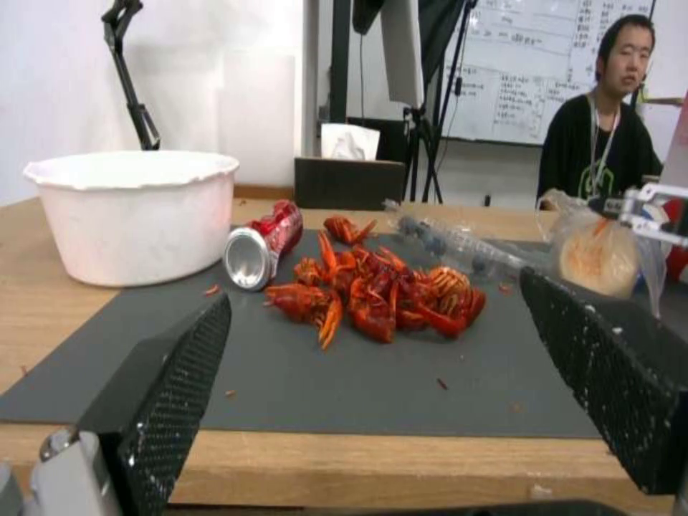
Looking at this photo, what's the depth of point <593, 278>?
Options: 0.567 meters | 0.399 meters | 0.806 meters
0.399 meters
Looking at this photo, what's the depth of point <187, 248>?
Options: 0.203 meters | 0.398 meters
0.398 meters
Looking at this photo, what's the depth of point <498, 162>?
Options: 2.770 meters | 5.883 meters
2.770 meters
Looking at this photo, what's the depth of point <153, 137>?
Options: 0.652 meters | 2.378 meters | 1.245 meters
0.652 meters
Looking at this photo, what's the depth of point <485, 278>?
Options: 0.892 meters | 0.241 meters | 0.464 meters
0.464 meters
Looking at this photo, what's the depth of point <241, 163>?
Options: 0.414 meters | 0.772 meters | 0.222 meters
0.772 meters
